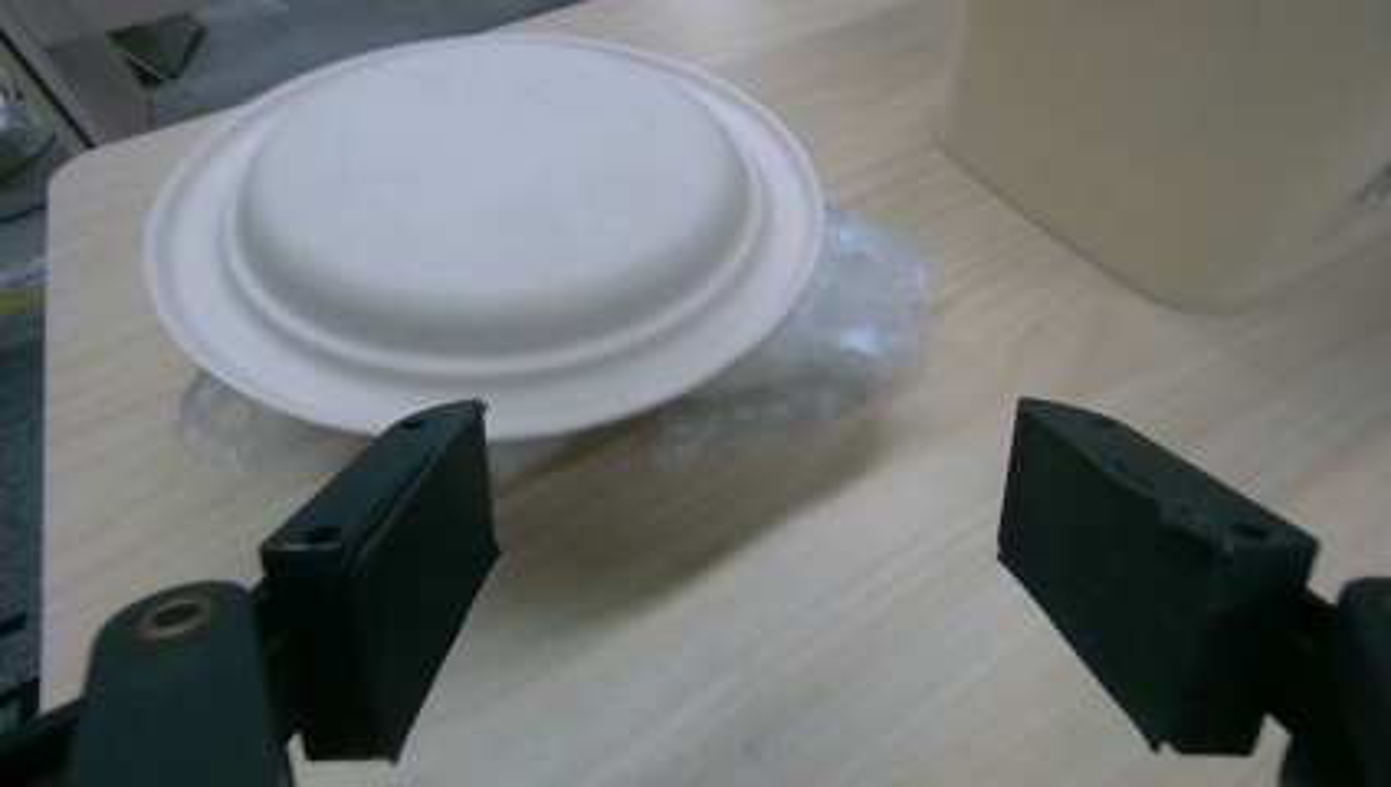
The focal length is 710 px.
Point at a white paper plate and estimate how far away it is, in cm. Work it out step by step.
Location: (500, 221)
Opposite edges: (149, 237), (818, 237)
Apparent span = 818 - 149 = 669 px
Actual span ≈ 16.7 cm
Depth = focal length * actual span / apparent span = 710 * 16.7 / 669 = 17.7 cm
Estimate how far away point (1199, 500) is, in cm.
7.0
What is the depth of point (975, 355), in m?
0.232
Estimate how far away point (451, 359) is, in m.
0.154
